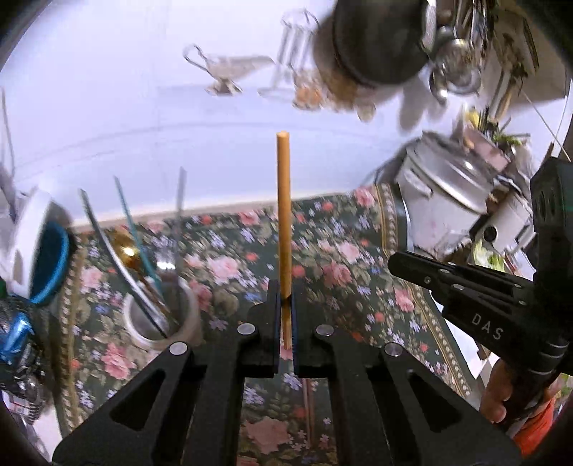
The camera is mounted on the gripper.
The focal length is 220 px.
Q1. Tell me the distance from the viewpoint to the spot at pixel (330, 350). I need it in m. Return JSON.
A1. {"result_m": 0.070}

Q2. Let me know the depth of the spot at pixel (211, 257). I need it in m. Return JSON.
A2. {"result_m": 0.376}

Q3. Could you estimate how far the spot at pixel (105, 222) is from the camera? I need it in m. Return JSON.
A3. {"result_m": 0.322}

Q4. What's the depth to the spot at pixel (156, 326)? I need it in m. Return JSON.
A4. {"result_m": 0.219}

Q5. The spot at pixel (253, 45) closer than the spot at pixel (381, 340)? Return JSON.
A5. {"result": true}

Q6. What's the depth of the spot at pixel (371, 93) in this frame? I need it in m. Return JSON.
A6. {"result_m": 0.353}

